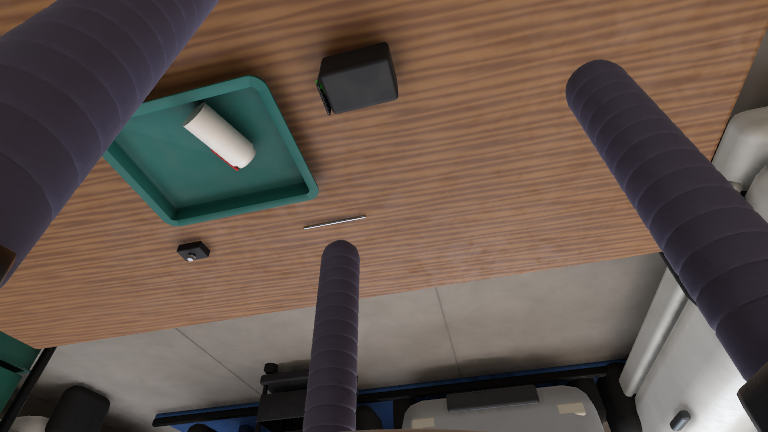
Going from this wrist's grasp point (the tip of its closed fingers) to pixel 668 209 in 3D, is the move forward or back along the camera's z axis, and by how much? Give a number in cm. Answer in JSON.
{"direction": "back", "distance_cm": 5.7}

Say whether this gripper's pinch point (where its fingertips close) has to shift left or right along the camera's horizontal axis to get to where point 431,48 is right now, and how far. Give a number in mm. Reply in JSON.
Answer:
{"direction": "right", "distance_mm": 62}

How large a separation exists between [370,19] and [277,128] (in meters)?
0.19

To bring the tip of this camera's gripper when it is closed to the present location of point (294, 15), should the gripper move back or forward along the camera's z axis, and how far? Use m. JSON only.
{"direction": "forward", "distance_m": 0.349}

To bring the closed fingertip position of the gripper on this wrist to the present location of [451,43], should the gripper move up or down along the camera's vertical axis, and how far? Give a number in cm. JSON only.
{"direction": "up", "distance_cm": 18.9}

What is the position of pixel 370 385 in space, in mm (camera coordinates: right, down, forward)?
(-112, 1412, 3349)

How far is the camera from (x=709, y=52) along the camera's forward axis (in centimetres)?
53.0

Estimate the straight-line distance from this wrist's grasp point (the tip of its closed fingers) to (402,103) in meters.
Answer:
0.46

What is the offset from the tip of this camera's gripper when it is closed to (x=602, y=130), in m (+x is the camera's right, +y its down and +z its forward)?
(0.057, 0.010, -0.035)

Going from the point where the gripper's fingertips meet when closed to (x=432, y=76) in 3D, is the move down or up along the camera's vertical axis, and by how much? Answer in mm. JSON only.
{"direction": "up", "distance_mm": 158}

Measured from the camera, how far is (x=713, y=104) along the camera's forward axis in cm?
58.6

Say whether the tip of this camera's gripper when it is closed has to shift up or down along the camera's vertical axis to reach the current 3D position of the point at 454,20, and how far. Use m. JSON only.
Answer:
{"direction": "up", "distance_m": 0.208}

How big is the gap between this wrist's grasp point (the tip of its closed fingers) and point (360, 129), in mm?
479

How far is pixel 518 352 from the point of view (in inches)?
116.52

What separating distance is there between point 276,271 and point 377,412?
3.25m

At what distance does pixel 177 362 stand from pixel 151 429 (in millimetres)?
1726

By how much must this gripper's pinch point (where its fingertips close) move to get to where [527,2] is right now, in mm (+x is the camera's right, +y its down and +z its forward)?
(173, -224, 344)

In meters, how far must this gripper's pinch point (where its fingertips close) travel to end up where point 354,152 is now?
0.51

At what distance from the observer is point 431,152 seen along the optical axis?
0.64 metres

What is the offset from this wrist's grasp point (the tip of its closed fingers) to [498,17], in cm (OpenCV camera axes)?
(14.1, -21.1, 35.5)
